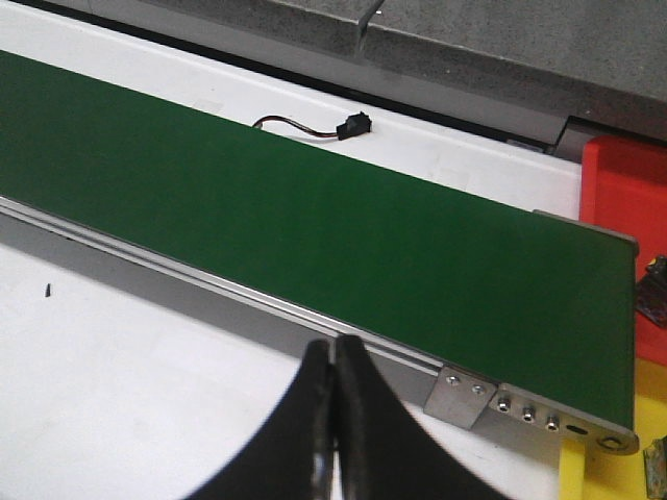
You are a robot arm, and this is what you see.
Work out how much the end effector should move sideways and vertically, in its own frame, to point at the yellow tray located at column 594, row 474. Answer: 16.9 cm to the right, 19.3 cm down.
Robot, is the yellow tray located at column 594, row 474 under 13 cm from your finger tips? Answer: Nope.
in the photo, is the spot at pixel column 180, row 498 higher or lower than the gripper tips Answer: Lower.
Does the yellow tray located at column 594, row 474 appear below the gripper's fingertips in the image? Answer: Yep.
